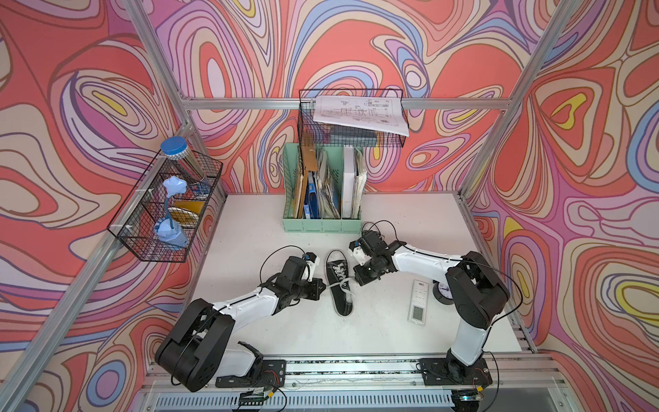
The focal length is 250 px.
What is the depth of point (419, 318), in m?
0.838
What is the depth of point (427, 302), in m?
0.885
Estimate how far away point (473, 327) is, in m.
0.512
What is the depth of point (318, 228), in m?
1.060
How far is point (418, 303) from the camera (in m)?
0.872
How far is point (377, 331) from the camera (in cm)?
83.1
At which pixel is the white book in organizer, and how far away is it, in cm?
(346, 213), 110.1 cm
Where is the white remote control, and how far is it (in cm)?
(417, 307), 85.8 cm
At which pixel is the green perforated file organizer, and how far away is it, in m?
(290, 224), 1.040 m
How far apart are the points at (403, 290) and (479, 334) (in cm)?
38.7
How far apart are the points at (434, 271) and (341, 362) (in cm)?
44.3
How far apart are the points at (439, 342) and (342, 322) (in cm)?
31.9
